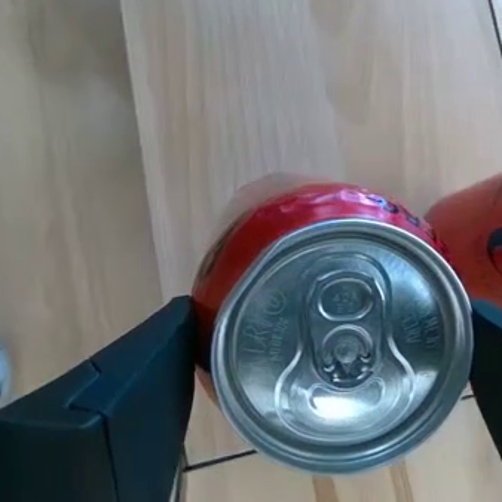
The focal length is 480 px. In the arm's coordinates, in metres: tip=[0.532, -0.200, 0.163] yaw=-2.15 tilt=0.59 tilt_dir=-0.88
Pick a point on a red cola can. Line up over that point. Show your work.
Red cola can: pixel (334, 340)
Going straight down, the gripper lands at: (341, 317)
Gap right in the picture ≈ -0.006 m
Gap up in the picture ≈ -0.005 m
Picture right, in the arm's axes = (cos(yaw), sin(yaw)) = (cos(-2.15), sin(-2.15)) = (-0.547, -0.837)
Picture up, in the arm's axes = (-sin(yaw), cos(yaw)) = (0.837, -0.547)
Move = gap right × picture right + gap up × picture up = -0.006 × (-0.547, -0.837) + (-0.005) × (0.837, -0.547) = (-0.001, 0.008) m
New position = tip + move = (0.532, -0.200) + (-0.001, 0.008) = (0.531, -0.192) m
Length of the move = √((-0.001)² + 0.008²) = 0.008 m
Lined up to begin with (within 0.02 m)? 0.008 < 0.02, so yes
